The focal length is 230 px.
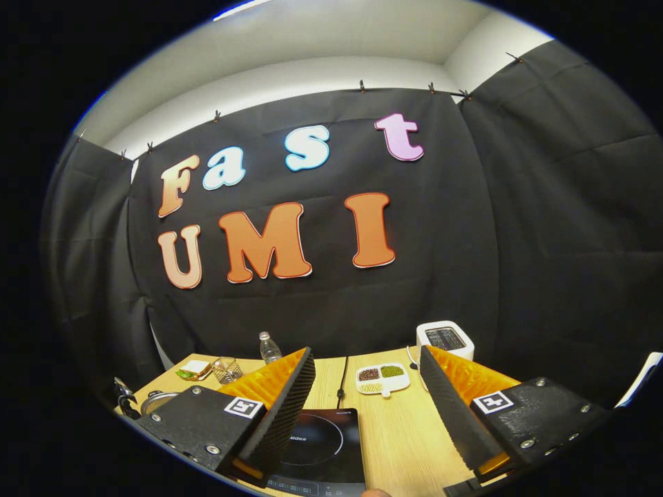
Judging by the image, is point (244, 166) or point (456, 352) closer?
point (456, 352)

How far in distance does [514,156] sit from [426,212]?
1.702 feet

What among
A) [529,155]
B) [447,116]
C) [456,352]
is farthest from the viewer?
[447,116]

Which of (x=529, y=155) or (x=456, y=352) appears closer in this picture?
(x=456, y=352)

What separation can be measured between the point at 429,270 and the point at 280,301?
1.978 feet

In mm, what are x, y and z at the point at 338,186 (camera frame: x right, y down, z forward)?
(21, -277, 838)

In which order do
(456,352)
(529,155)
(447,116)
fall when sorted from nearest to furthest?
(456,352)
(529,155)
(447,116)

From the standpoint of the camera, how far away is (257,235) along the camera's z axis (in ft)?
2.796

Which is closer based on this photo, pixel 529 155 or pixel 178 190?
pixel 529 155

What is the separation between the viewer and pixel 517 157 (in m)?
0.606

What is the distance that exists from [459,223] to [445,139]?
18.64 inches

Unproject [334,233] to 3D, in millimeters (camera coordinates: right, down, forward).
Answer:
(11, -63, 834)

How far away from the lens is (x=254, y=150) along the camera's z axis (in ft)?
2.863

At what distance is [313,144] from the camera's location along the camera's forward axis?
0.859 metres

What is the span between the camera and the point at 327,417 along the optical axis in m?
0.353

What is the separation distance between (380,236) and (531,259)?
628mm

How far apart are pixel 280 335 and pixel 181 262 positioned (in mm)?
589

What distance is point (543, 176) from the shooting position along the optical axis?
50.0 centimetres

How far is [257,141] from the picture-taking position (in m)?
0.874

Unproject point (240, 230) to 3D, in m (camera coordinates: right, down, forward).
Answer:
(-0.375, -0.082, 0.858)

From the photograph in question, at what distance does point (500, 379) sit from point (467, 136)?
118.8 cm

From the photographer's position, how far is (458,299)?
782 mm

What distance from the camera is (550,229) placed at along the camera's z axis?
498 mm
